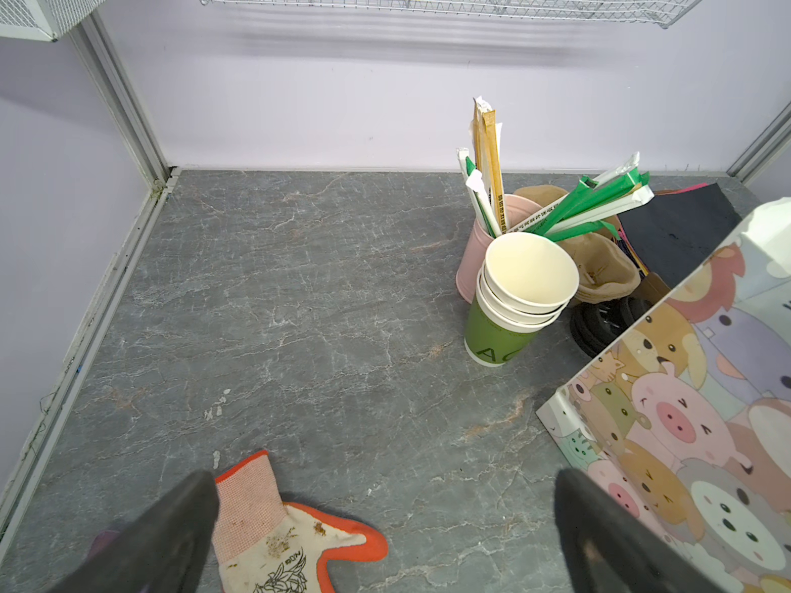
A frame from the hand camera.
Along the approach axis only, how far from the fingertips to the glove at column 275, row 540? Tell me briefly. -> Looks like 11.4 cm.
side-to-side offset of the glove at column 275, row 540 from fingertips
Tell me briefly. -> Looks like 8.8 cm left.
